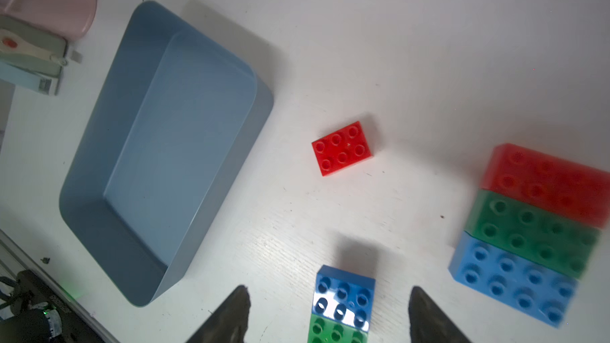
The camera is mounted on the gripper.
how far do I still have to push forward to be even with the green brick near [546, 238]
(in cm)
about 4.8 cm
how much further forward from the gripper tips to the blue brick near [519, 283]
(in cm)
about 3.9 cm
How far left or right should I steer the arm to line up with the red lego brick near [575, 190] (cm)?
right: 15.6 cm
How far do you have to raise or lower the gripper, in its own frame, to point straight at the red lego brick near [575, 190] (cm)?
up: 1.5 cm
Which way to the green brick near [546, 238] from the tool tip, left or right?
right
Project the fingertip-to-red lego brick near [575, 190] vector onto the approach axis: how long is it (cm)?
about 5.9 cm
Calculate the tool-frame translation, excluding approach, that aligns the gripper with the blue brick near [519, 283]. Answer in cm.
right: 12.7 cm / down: 3.9 cm
